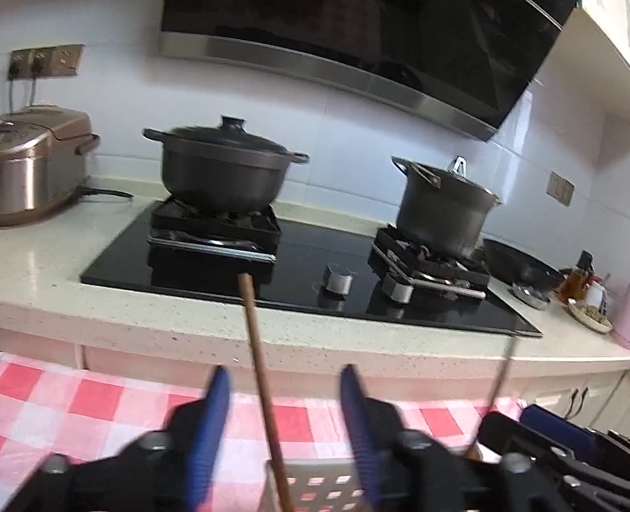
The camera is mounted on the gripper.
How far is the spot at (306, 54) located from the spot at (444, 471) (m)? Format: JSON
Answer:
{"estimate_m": 0.811}
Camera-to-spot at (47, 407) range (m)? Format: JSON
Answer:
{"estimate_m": 0.267}
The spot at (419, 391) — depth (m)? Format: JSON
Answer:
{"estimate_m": 0.451}
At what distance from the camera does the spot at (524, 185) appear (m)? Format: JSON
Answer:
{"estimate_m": 1.072}
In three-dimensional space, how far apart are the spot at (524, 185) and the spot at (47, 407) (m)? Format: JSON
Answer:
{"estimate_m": 1.388}
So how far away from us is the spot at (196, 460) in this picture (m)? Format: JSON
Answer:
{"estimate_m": 0.066}
